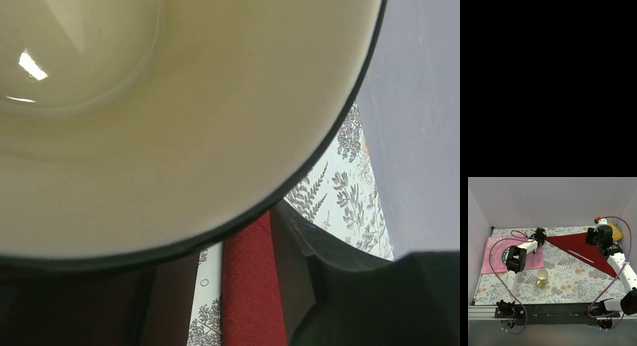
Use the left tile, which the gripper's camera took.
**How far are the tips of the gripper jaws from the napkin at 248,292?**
8.4 centimeters

